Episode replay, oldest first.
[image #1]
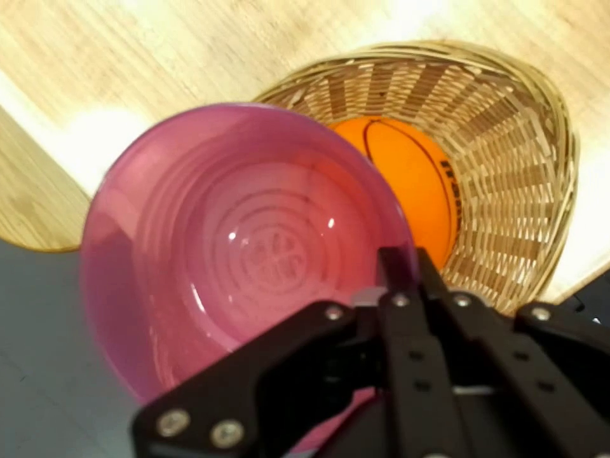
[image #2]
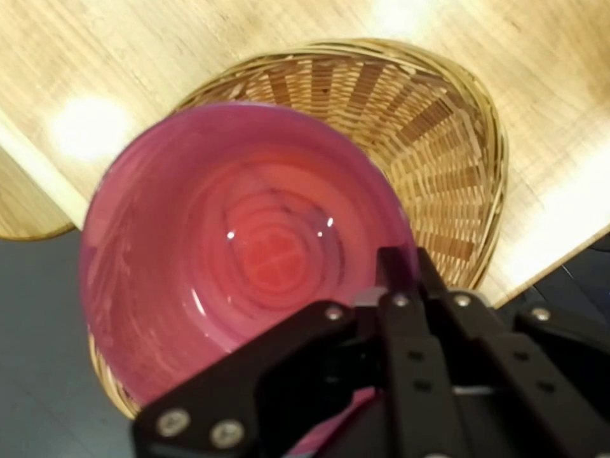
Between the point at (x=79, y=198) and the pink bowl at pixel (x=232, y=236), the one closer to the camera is the pink bowl at pixel (x=232, y=236).
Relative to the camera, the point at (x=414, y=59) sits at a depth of 19 centimetres.
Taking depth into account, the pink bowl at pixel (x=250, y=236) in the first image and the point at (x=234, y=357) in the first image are 9 centimetres apart.
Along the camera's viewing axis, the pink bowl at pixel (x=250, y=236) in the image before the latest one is 19 centimetres out.
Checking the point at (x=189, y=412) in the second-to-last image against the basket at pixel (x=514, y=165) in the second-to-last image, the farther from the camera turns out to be the basket at pixel (x=514, y=165) in the second-to-last image.
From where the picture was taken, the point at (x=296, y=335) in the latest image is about 11 centimetres away.
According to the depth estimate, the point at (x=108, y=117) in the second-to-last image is 30 centimetres from the camera.
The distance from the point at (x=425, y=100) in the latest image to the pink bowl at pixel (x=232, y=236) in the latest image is 10 centimetres.
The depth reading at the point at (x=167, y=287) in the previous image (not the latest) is 19 centimetres.
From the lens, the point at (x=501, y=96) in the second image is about 25 centimetres away.
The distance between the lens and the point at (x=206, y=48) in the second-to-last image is 28 centimetres.
